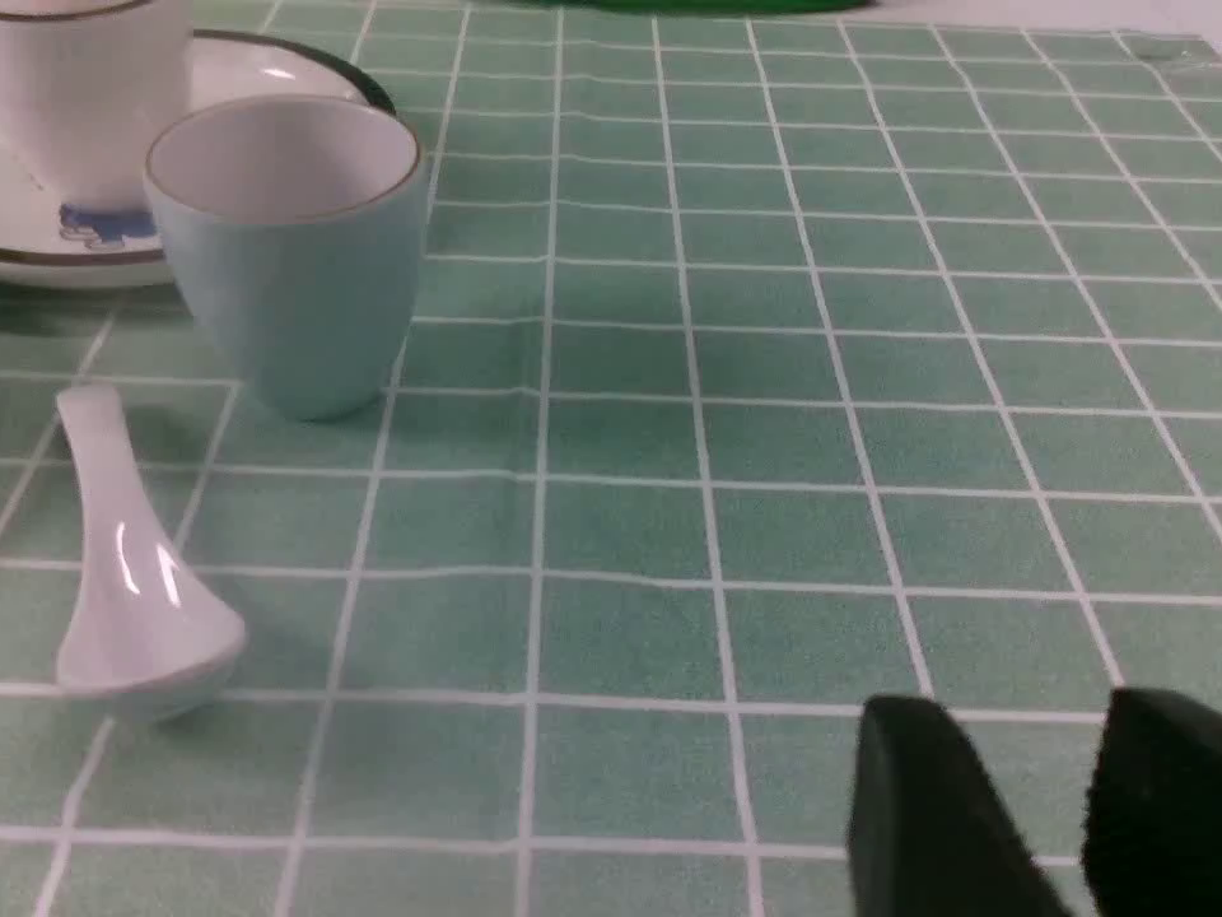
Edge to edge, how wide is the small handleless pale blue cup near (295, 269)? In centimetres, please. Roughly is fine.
7 cm
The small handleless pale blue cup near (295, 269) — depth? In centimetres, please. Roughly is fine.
30 cm
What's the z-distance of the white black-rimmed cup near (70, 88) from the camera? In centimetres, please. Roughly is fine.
37 cm
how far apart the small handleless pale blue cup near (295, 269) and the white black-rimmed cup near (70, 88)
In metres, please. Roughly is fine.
0.14 m
